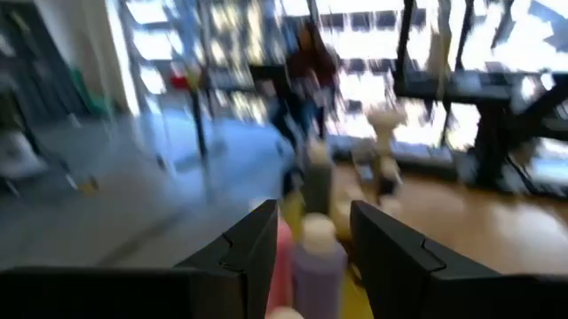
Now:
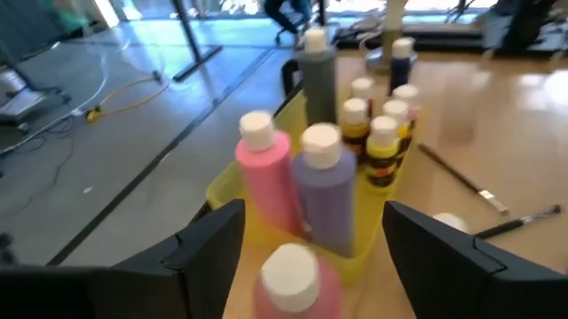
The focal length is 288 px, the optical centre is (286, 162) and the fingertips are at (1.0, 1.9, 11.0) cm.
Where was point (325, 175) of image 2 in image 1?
[318, 262]
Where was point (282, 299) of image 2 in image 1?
out of view
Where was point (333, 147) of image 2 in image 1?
[328, 235]
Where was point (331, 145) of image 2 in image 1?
[327, 233]
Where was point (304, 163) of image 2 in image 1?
[302, 247]
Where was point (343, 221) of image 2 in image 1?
[329, 314]
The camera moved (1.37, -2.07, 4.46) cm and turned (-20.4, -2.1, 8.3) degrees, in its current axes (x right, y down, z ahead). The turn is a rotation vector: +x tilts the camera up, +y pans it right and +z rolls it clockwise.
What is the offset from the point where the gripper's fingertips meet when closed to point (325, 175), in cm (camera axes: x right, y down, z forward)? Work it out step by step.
In image 1: (318, 262)
Lens distortion: small
Without the rotation = (318, 262) rotated by (20.4, 2.1, -8.3) degrees = (333, 150)
Parallax in y = 150 - 175 = -25 px
Pixels from centre = 150 - 162 = -12 px
Depth = (focal length * move down - pixels from centre * move ahead) / parallax = (288 * (-2.07) - (-12) * 4.46) / (-25) = (-596.16 - (-53.52)) / (-25) = -542.64 / (-25) = 21.7 cm
Right of the camera = (x - centre x) * depth / focal length = (325 - 286) * 21.7 / 288 = 2.9 cm
Down from the camera = (y - centre y) * depth / focal length = (175 - 162) * 21.7 / 288 = 1.0 cm
Offset = (right, down, depth) - fingertips = (2.9, 1.0, 21.7) - (1.0, 1.9, 11.0) = (1.9, -0.9, 10.7) cm
Between the fingers? no
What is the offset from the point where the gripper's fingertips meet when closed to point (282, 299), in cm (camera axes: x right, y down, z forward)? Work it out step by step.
In image 1: out of view, so can't triangulate
Depth: about 13.5 cm
Right of the camera = (x - centre x) * depth / focal length = (282 - 286) * 13.5 / 288 = -0.2 cm
Down from the camera = (y - centre y) * depth / focal length = (299 - 162) * 13.5 / 288 = 6.4 cm
Offset = (right, down, depth) - fingertips = (-0.2, 6.4, 13.5) - (1.0, 1.9, 11.0) = (-1.2, 4.5, 2.5) cm
Between the fingers? no
